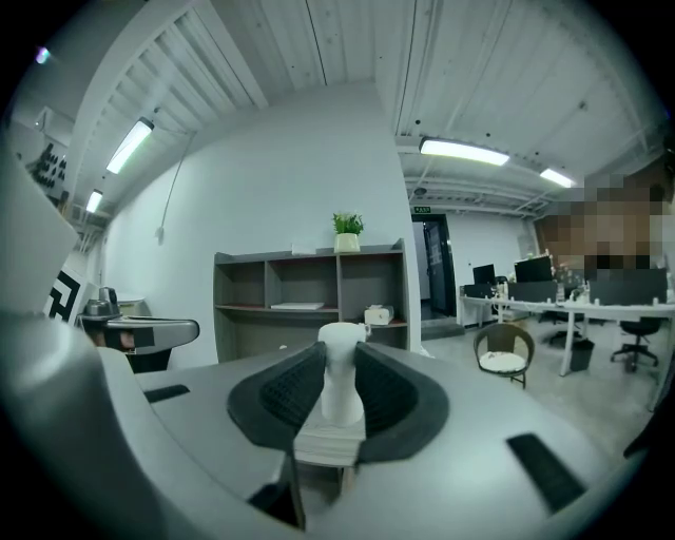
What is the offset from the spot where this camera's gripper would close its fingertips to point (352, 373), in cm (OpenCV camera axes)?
(1.7, 2.9, 0.4)

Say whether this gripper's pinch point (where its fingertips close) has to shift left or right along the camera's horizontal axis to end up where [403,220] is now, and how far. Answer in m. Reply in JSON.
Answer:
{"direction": "right", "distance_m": 0.305}

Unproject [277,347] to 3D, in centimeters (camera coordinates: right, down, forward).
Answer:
(-29.7, 38.4, 69.4)

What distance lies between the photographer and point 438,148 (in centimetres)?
117.6

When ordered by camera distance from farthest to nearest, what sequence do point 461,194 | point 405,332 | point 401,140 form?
point 461,194 → point 401,140 → point 405,332

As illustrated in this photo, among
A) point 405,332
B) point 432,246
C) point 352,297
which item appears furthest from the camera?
point 432,246

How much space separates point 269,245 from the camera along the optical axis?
750 mm

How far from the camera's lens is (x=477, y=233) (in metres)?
2.789

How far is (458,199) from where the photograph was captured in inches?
105.47

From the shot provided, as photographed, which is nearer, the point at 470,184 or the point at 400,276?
the point at 400,276

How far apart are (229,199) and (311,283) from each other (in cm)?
74.5

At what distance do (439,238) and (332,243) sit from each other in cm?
332.3

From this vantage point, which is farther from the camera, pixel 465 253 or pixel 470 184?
pixel 465 253

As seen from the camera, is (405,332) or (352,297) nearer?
(405,332)

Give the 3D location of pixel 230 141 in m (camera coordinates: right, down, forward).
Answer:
(-0.870, -1.012, 0.918)

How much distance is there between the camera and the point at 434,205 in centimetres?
266.8

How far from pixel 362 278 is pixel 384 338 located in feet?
0.913

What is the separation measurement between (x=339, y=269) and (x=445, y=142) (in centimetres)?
163.8

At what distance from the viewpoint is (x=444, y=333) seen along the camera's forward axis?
2.561 m

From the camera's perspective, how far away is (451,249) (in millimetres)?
2865

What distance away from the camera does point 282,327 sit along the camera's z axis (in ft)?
2.300

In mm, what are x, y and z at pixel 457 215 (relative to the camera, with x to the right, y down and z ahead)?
(2569, -1146, 2905)

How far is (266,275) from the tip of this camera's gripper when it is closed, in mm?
585

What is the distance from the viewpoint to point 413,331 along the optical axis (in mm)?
615

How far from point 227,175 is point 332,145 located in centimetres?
73.0

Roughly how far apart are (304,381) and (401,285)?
58.1cm

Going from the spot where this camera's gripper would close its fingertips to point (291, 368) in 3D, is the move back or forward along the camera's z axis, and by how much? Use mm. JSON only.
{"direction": "back", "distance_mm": 30}
